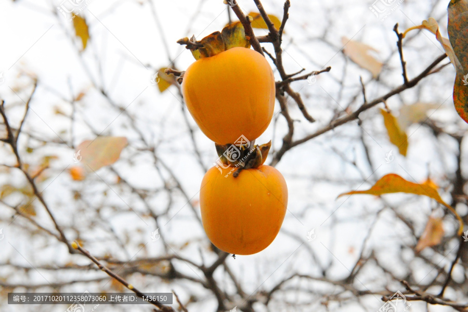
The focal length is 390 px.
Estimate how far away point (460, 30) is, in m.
0.278
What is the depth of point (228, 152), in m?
0.304
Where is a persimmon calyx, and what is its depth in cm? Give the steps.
Location: (217, 41)
Edges: (185, 48), (245, 35)
Size in the image = sqrt((245 - 185)^2 + (48 - 35)^2) = 61 px
Actual size ≈ 4.3 cm
Depth = focal length * actual size / size in the image = 390 * 4.3 / 61 = 27.5 cm
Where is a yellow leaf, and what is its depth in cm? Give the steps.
Location: (405, 187)
Edges: (340, 194), (460, 218)
Size in the image = sqrt((460 - 340)^2 + (218 - 194)^2) = 122 px
Actual size ≈ 10.0 cm
Depth = focal length * actual size / size in the image = 390 * 10.0 / 122 = 32.0 cm
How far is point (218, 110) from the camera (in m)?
0.260
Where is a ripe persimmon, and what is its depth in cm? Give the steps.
Location: (231, 94)
Edges: (224, 51), (235, 141)
Size in the image = sqrt((235 - 224)^2 + (141 - 51)^2) = 91 px
Actual size ≈ 6.2 cm
Depth = focal length * actual size / size in the image = 390 * 6.2 / 91 = 26.6 cm
